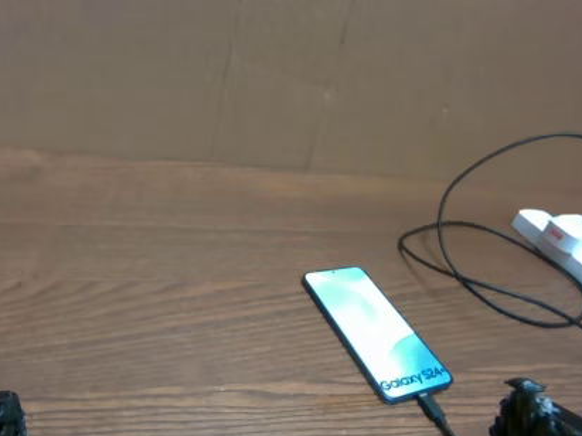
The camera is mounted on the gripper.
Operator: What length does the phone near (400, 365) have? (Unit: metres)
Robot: I'd say 0.153 metres.
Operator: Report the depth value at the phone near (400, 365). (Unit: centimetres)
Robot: Looks like 40.0 centimetres.
